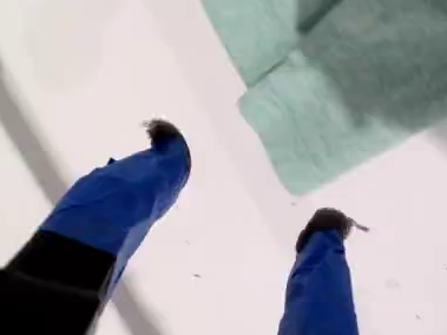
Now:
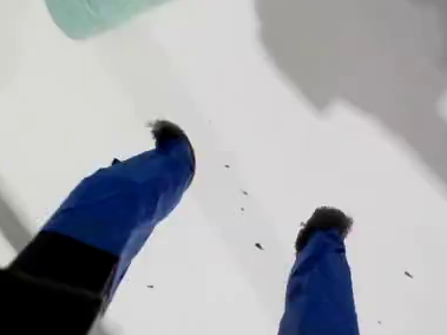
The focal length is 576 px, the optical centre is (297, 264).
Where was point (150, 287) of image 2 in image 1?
[195, 277]
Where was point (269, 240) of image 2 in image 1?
hidden
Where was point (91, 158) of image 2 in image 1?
hidden
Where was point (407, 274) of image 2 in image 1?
out of view
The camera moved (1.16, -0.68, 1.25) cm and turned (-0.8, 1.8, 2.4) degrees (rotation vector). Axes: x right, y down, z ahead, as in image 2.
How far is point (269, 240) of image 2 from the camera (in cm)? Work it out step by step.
Match in image 1: hidden, so can't triangulate
Estimated depth ~ 25.6 cm
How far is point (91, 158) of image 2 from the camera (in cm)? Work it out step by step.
Match in image 1: hidden, so can't triangulate
Estimated depth ~ 27.3 cm
